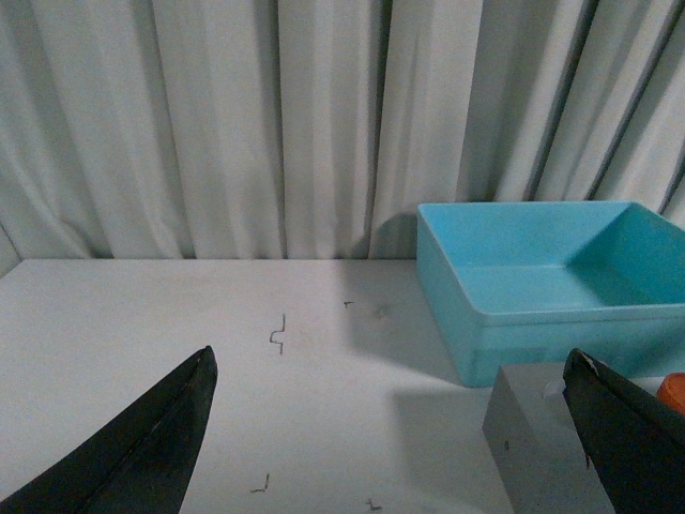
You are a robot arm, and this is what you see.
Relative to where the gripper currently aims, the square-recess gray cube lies 125 mm to the right and 175 mm down.
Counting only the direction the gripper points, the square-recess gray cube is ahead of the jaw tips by 136 mm.
